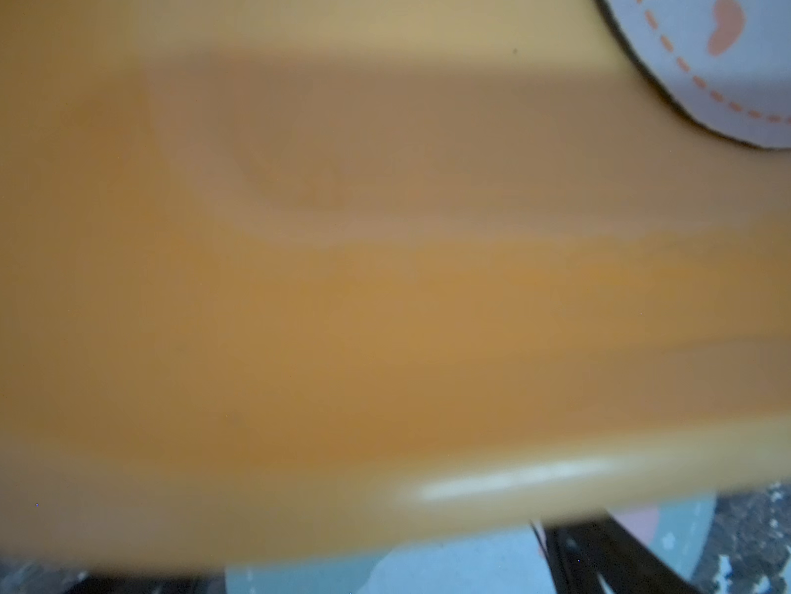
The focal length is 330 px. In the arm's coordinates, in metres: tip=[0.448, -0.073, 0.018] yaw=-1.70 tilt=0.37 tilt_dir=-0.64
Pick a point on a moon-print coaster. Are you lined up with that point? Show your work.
Moon-print coaster: at (759, 67)
Going straight down, the gripper lands at: (379, 471)
Error right in the image ≈ 0.109 m
Error up in the image ≈ 0.110 m
Image right, in the arm's axes = (cos(yaw), sin(yaw)) = (cos(-1.70), sin(-1.70)) = (-0.129, -0.992)
Image up, in the arm's axes = (-sin(yaw), cos(yaw)) = (0.992, -0.129)
Move = error right × image right + error up × image up = 0.109 × (-0.129, -0.992) + 0.110 × (0.992, -0.129) = (0.095, -0.122) m
New position = tip + move = (0.448, -0.073) + (0.095, -0.122) = (0.543, -0.195) m
Distance to move = √(0.095² + (-0.122)²) = 0.155 m
Lined up (within 0.02 m)? 0.155 ≥ 0.02, so no
